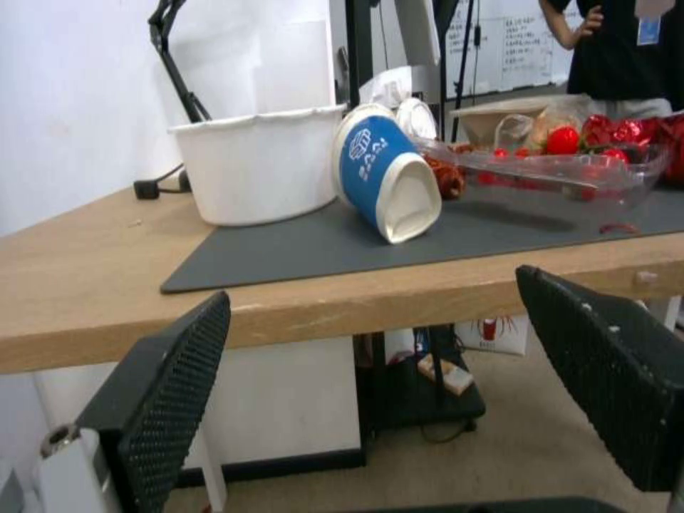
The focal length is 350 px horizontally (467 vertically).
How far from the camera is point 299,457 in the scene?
104.8 centimetres

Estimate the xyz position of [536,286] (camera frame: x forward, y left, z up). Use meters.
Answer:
(0.105, -0.059, -0.005)

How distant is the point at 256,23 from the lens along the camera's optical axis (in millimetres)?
750

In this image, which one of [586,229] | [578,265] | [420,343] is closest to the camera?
[578,265]

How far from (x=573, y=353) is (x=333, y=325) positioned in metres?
0.154

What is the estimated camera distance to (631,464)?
0.075 m

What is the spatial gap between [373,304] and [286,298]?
2.29 inches

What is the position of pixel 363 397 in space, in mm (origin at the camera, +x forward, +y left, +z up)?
(1181, -72, -344)

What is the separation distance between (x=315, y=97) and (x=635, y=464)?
760 millimetres

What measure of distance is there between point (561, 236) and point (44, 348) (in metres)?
0.376

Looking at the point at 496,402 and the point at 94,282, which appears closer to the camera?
the point at 94,282

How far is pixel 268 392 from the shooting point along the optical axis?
0.991m

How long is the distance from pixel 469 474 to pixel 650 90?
1268 millimetres

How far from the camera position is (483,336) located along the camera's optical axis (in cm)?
144.4

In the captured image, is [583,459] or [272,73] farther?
[583,459]

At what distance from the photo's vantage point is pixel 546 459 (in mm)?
1017

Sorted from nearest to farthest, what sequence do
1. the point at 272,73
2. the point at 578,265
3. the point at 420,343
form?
the point at 578,265, the point at 272,73, the point at 420,343

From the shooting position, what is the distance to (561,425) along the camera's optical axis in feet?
3.668

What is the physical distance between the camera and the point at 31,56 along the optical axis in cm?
75.2

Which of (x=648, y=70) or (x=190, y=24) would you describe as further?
(x=648, y=70)

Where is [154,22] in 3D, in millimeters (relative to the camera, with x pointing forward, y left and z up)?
(665, 363, 351)

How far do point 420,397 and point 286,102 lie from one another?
2.683 ft

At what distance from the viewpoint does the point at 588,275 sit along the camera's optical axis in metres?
0.220
